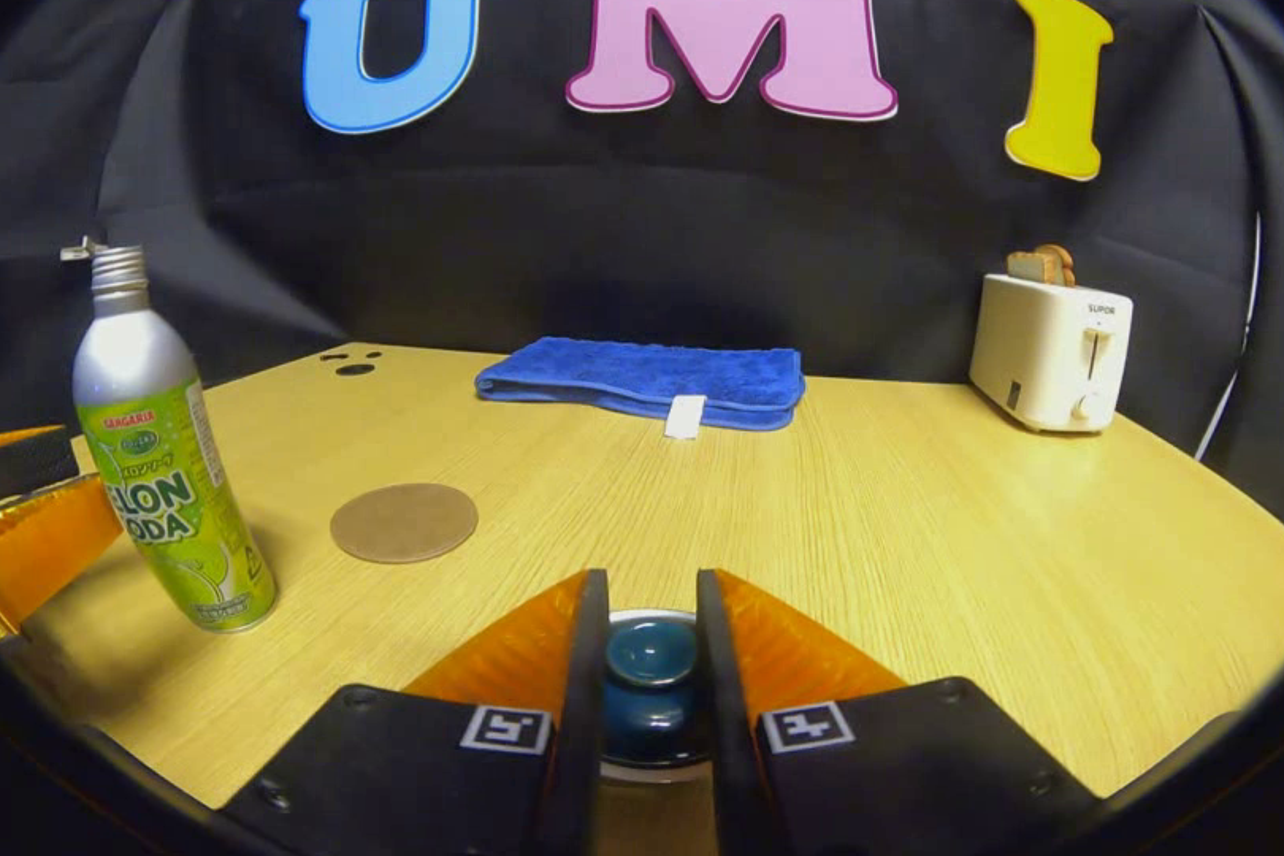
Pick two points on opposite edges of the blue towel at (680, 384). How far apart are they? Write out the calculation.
True span: about 38.2 cm
Edges: (479, 374), (802, 391)
Apparent span = sqrt((802 - 479)^2 + (391 - 374)^2) = 323 px
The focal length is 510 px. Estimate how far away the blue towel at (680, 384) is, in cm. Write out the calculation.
Depth = focal length * true span / apparent span = 510 * 38.2 / 323 = 60.3 cm
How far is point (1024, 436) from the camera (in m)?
0.442
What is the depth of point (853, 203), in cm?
55.9
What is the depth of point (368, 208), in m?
0.630
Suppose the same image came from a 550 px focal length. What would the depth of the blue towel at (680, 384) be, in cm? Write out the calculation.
Depth = focal length * true span / apparent span = 550 * 38.2 / 323 = 65.0 cm
